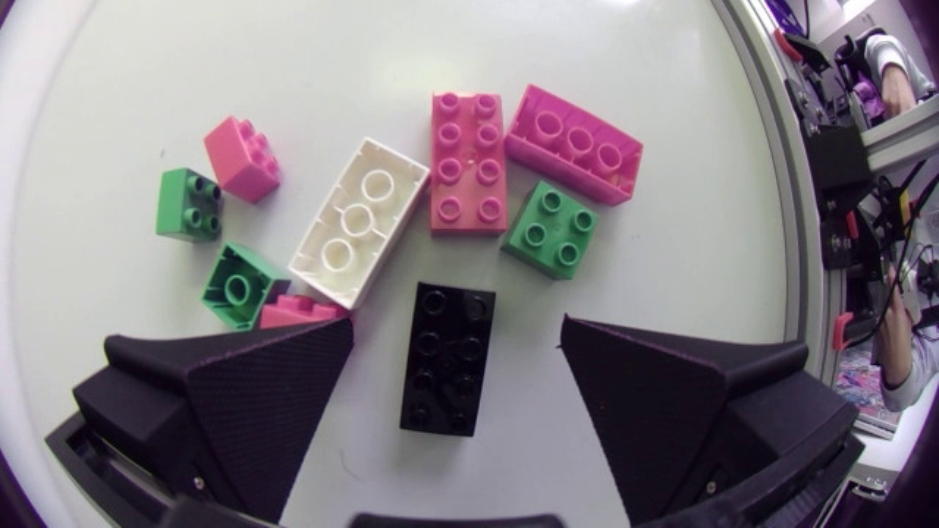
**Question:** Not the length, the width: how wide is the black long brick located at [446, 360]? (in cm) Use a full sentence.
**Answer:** The true width of the black long brick located at [446, 360] is 3.0 centimeters.

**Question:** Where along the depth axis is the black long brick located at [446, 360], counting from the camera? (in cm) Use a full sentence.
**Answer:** Measured from the camera, the black long brick located at [446, 360] is 12.3 centimeters away.

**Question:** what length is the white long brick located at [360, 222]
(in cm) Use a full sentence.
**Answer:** Based on the photo, the length of the white long brick located at [360, 222] is estimated at 6.3 centimeters.

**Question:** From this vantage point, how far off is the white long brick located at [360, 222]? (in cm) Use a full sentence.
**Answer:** The distance between the lens and the white long brick located at [360, 222] is 13.0 centimeters.

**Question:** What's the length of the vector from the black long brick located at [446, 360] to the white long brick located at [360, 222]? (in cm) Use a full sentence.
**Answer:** The white long brick located at [360, 222] lies at a distance from the black long brick located at [446, 360] of about 6.4 centimeters.

